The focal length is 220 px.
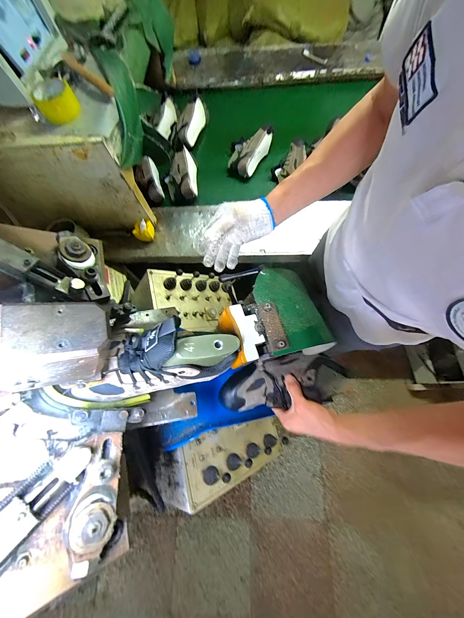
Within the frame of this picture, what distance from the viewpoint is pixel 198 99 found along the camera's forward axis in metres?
1.033

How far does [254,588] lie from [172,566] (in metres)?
0.413

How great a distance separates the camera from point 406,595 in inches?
40.95

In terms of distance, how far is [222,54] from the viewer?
3.779ft

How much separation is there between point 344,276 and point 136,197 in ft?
2.255

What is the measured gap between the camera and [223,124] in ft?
3.661

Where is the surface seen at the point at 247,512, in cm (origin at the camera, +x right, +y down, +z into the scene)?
(8.3, 106.3, 116.7)

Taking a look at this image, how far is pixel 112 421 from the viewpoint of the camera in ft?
0.957

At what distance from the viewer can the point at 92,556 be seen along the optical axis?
22.6cm

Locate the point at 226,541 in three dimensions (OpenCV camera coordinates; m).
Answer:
(-0.029, 1.187, 1.141)

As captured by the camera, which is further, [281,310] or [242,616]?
[242,616]

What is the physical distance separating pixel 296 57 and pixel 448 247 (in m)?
1.475

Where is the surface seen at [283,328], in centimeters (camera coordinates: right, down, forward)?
(9.3, 3.5, 40.2)

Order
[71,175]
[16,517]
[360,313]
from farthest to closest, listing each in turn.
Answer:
[71,175], [360,313], [16,517]

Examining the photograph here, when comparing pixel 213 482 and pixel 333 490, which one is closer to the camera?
pixel 213 482

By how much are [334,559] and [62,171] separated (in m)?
1.949

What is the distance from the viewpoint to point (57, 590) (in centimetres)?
22.1

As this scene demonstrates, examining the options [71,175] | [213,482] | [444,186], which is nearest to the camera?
[444,186]

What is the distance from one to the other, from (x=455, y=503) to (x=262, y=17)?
3031mm

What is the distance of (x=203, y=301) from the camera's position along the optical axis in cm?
78.7

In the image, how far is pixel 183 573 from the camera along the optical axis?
1100mm

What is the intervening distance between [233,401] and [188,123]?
3.906ft
